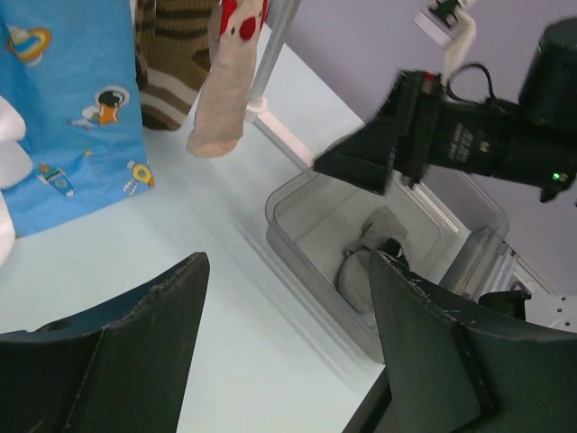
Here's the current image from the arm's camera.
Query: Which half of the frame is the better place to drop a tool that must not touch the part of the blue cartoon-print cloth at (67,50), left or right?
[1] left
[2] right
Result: 2
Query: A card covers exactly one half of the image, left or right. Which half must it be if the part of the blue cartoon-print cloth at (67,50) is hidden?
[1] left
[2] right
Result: 1
